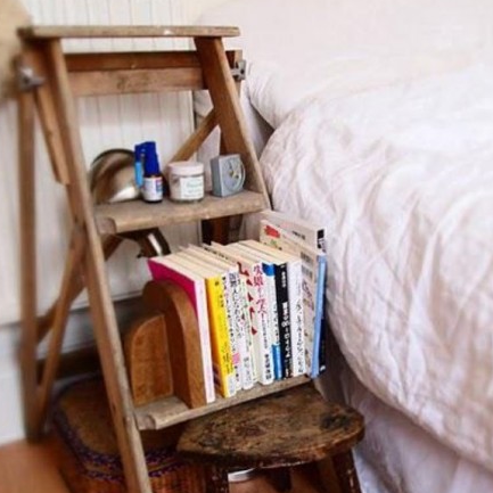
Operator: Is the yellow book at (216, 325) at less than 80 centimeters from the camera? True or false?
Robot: false
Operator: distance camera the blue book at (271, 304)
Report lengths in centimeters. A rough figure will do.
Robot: Close to 131 centimeters.
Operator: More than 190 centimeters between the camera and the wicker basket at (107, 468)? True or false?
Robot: false
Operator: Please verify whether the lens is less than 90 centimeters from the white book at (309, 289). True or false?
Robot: false
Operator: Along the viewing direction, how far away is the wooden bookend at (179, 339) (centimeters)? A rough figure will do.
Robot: The wooden bookend at (179, 339) sits about 126 centimeters away.
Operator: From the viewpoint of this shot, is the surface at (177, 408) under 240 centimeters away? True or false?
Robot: true
